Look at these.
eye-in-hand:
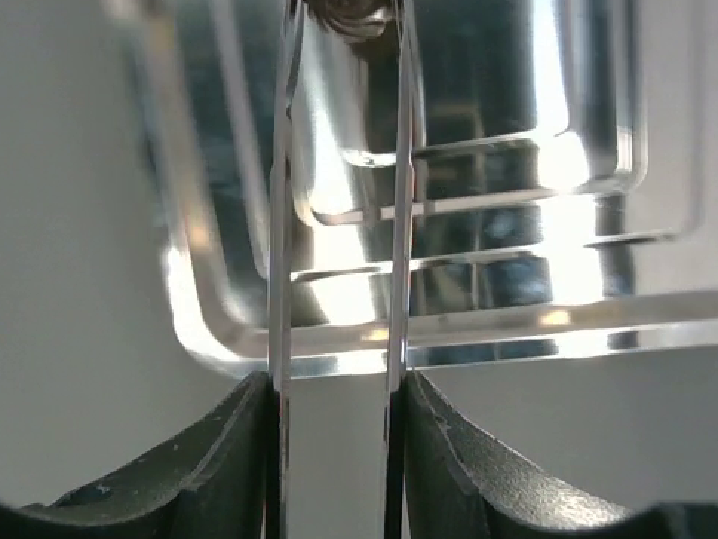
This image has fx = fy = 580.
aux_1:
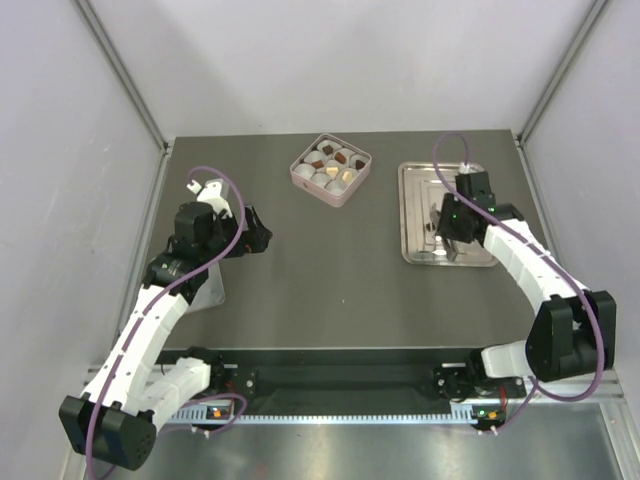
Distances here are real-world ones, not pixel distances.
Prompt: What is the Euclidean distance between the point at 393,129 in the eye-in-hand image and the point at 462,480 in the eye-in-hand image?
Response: 17.7 cm

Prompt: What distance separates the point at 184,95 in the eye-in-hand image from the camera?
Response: 24.0 cm

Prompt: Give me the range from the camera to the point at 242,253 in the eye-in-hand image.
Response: 25.2 cm

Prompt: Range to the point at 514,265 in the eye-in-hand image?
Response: 24.0 cm

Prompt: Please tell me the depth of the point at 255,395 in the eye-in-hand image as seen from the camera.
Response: 12.1 cm

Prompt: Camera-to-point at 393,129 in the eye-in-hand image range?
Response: 23.5 cm

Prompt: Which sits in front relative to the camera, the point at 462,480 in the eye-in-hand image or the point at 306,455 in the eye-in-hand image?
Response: The point at 462,480 in the eye-in-hand image

